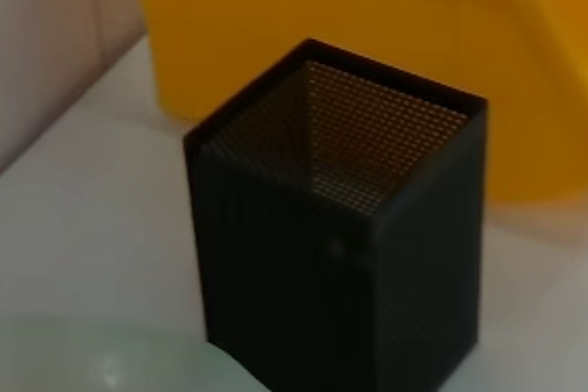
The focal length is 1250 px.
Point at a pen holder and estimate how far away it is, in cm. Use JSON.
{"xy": [335, 178], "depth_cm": 45.5}
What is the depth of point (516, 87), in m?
0.48
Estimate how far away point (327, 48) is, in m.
0.44
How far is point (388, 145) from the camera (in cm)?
43.6
